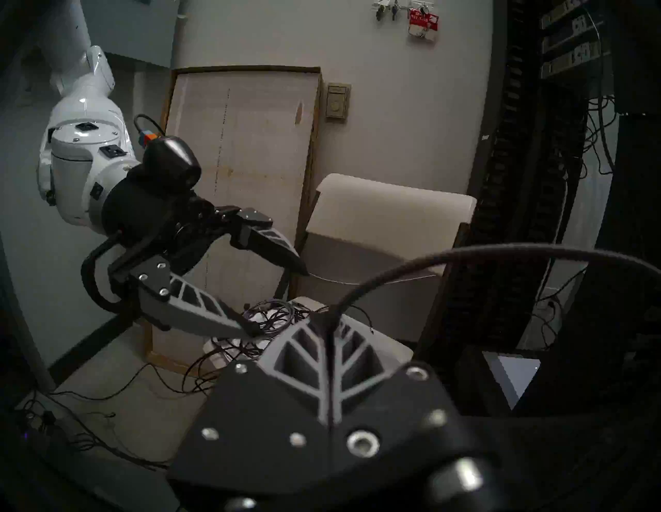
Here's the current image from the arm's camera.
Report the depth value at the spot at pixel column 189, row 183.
7.4 inches.
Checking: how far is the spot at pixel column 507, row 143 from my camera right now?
28.7 inches.
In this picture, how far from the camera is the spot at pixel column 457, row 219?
23.7 inches.
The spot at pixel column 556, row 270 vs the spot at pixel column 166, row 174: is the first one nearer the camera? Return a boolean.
False
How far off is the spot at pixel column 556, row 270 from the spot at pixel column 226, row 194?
56.0 inches.
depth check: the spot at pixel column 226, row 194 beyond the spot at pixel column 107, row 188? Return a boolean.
True
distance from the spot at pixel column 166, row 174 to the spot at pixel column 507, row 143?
37.0 inches.
